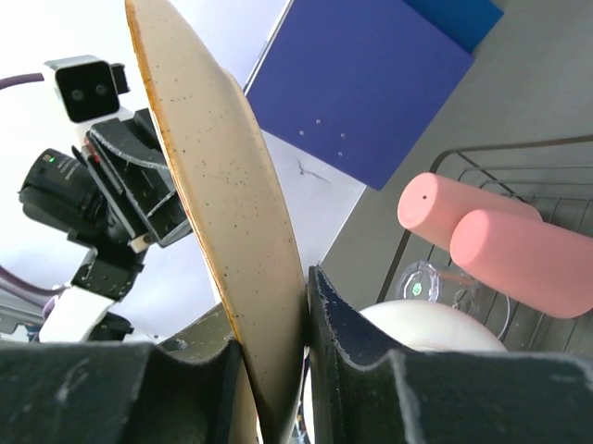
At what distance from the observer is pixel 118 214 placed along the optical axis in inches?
10.79

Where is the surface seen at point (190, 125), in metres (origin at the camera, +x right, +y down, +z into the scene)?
(-0.024, -0.022, 0.081)

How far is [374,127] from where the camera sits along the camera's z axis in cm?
65.6

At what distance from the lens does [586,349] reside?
0.319 meters

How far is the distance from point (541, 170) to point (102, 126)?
1.512 ft

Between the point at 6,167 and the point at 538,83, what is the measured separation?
931 mm

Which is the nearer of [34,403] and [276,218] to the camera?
[34,403]

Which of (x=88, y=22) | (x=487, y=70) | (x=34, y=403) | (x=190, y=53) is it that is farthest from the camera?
(x=88, y=22)

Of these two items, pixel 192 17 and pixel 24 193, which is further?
pixel 192 17

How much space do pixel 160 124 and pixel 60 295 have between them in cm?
43.8

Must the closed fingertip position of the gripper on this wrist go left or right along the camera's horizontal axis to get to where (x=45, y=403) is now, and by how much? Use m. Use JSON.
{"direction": "left", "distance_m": 0.018}

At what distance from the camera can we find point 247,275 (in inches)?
3.37

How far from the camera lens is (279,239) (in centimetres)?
10.2

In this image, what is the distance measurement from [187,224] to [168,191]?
0.028 m

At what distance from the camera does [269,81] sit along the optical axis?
594mm

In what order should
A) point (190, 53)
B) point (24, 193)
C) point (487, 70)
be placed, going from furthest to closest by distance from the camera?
point (487, 70), point (24, 193), point (190, 53)

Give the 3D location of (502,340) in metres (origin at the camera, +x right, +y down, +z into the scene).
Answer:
(0.222, 0.125, 0.386)

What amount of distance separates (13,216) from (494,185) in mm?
898

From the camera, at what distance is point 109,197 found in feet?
0.885

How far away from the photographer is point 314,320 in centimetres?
9.4

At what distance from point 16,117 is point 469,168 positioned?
2.658 feet

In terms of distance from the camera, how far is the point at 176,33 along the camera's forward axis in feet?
0.291

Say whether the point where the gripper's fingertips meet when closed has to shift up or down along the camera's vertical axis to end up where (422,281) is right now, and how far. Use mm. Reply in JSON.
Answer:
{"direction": "down", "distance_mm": 39}

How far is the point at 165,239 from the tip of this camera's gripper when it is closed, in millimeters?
142

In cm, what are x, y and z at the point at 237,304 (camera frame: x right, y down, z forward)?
(-1.3, 1.8, 8.1)

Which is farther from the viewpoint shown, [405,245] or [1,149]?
[1,149]

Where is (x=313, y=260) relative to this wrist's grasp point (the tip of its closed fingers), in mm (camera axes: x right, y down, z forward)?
(47, 70, 776)
